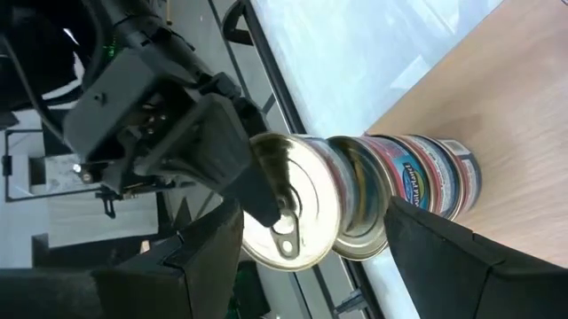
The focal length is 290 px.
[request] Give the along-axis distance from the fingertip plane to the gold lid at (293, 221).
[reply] Along where the gripper points, the separation between its tips and the gold lid at (293, 221) is 4.6 centimetres.
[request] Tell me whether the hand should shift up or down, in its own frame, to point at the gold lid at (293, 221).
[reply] In the end effector's frame, pointing straight at the gold lid at (293, 221) requires the gripper to move down.
